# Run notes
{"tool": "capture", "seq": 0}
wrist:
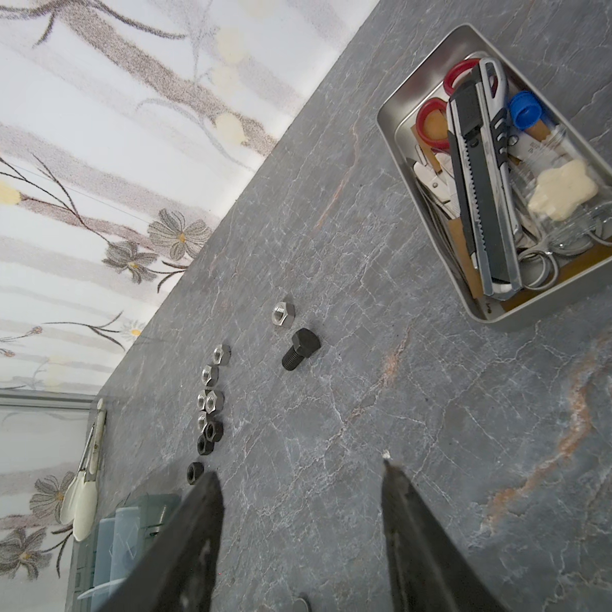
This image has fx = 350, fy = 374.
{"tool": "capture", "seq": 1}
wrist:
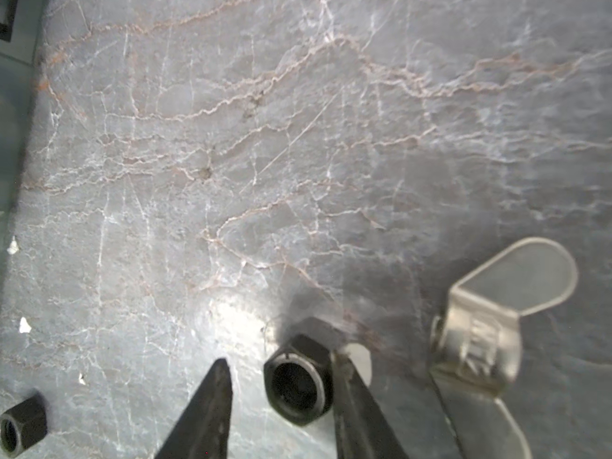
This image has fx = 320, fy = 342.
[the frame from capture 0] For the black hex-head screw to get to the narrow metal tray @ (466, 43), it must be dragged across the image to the right.
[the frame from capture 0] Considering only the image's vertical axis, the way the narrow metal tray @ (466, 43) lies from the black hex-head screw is up.
